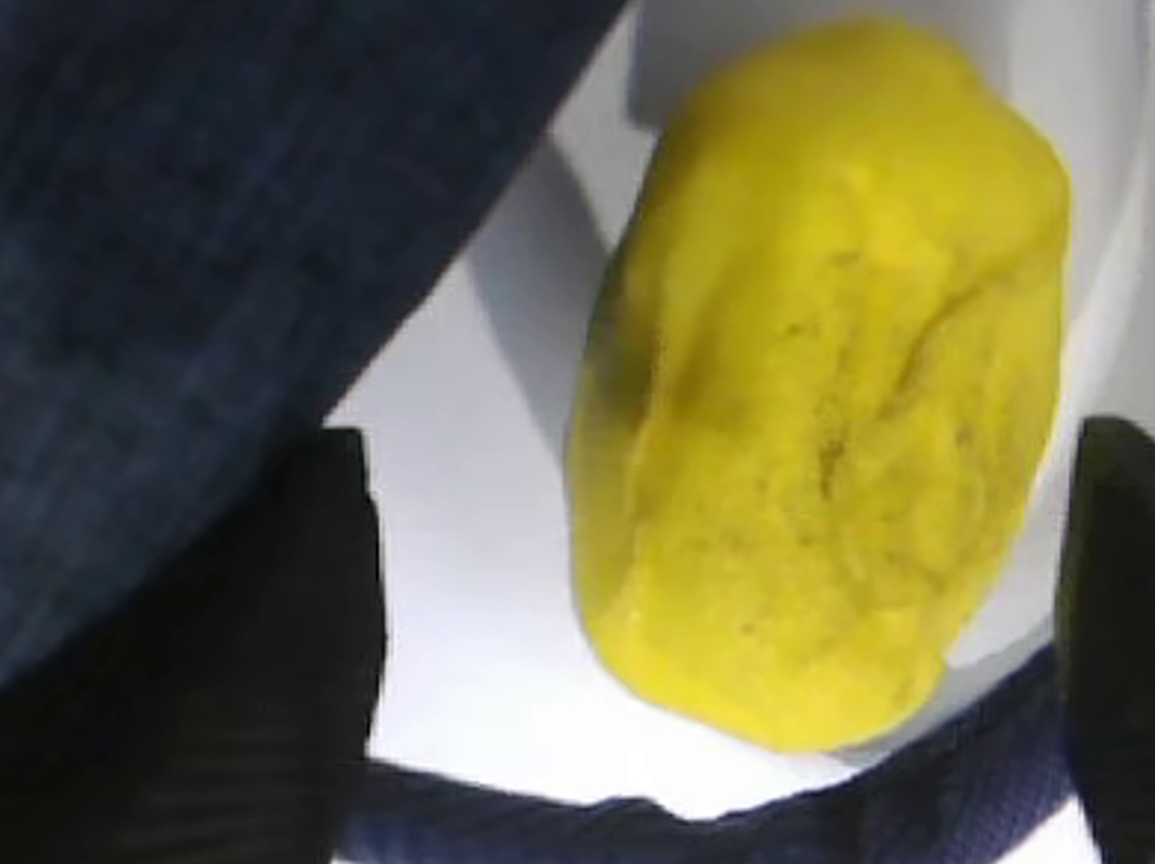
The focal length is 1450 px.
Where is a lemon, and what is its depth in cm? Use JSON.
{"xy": [818, 383], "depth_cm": 12.0}
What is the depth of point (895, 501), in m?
0.123
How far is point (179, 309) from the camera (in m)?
0.111
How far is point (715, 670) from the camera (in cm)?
12.6
